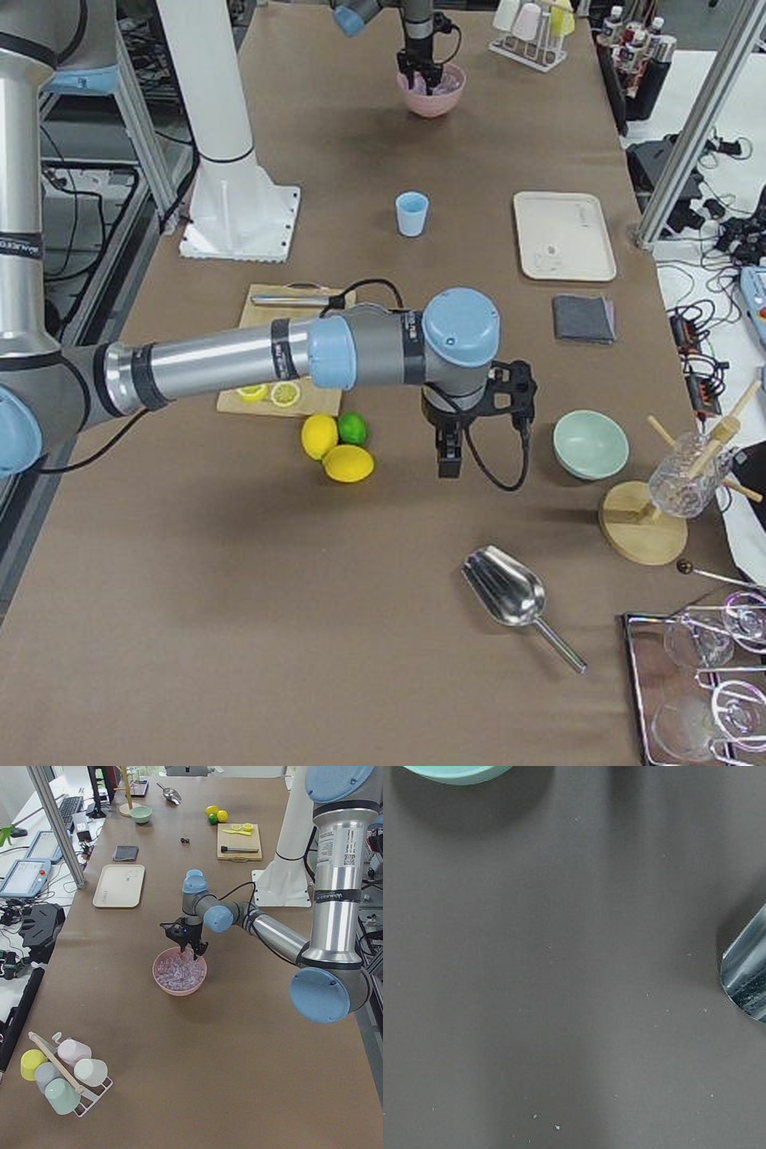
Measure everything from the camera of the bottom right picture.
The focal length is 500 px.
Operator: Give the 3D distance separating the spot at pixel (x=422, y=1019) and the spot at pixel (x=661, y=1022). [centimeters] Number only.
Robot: 19
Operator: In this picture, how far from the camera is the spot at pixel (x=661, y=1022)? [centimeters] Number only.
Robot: 38
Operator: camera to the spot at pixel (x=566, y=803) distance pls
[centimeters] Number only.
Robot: 39
